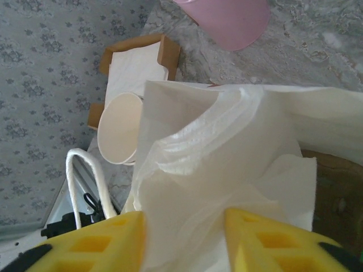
> Tell me how far into the scene the pink cup at pixel [227, 19] sits, measured from the camera.
Options: 32.2 centimetres | 243.4 centimetres | 124.0 centimetres | 63.2 centimetres
32.2 centimetres
> Tell me how far into the scene the spot at [306, 51] sits, measured from the camera.
Options: 53.9 centimetres | 32.1 centimetres | 90.6 centimetres
32.1 centimetres
> Tell me how far into the scene the brown napkin box at pixel [138, 65] sits, measured from the camera.
Options: 160.2 centimetres | 28.4 centimetres | 50.6 centimetres | 90.0 centimetres
50.6 centimetres
> Tell me how far into the scene the spot at [150, 172] sits, measured from the camera.
Options: 9.2 centimetres | 16.5 centimetres
9.2 centimetres
> Tell me how far into the scene the spot at [221, 222] sits, measured from the camera.
Options: 75.3 centimetres | 8.9 centimetres | 18.2 centimetres | 37.0 centimetres
8.9 centimetres
